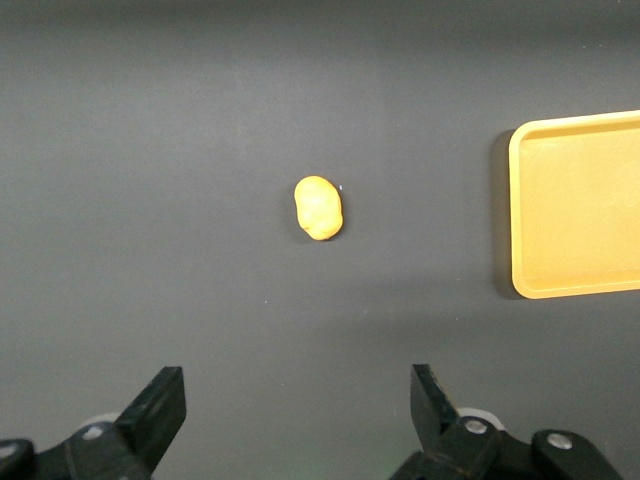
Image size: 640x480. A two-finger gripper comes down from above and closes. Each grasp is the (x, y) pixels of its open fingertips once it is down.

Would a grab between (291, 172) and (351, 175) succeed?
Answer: No

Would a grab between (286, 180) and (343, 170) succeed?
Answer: No

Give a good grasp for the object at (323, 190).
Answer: [[291, 211], [347, 203]]

